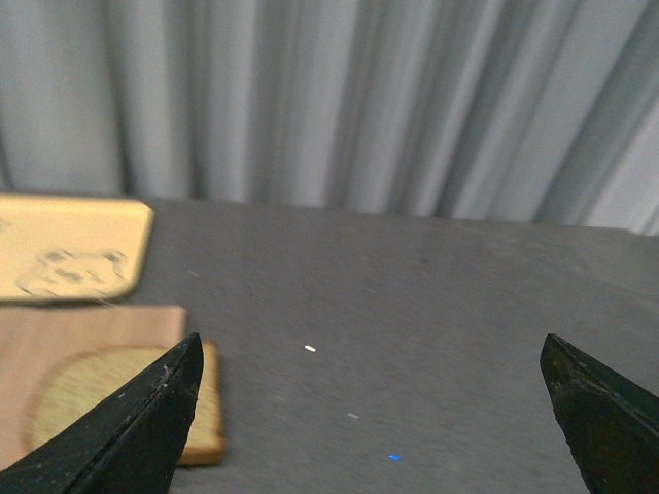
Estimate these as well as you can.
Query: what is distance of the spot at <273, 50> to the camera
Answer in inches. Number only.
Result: 24.6
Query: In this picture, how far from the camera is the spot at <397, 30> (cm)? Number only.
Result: 63.5
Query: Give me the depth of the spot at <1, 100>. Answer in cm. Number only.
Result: 57.5
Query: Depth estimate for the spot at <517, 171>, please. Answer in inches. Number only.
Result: 31.5
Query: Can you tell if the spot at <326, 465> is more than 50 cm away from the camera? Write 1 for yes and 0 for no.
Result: 0
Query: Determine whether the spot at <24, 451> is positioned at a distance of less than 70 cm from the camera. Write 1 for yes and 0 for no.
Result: 1
